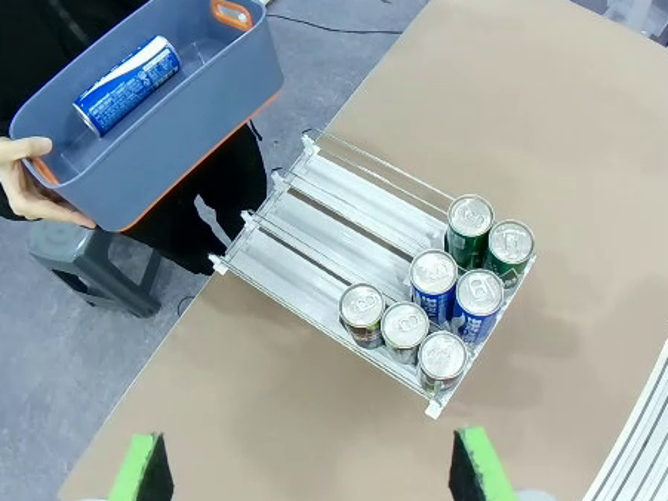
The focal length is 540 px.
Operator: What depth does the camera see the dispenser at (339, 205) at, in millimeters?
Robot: 764 millimeters
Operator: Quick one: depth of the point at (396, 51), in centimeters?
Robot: 86.3 centimeters
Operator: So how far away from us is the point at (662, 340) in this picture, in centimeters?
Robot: 61.8 centimeters
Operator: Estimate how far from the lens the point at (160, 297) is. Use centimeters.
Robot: 175.5 centimeters
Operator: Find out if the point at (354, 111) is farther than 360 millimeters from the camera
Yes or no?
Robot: yes
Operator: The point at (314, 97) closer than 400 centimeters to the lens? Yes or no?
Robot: yes
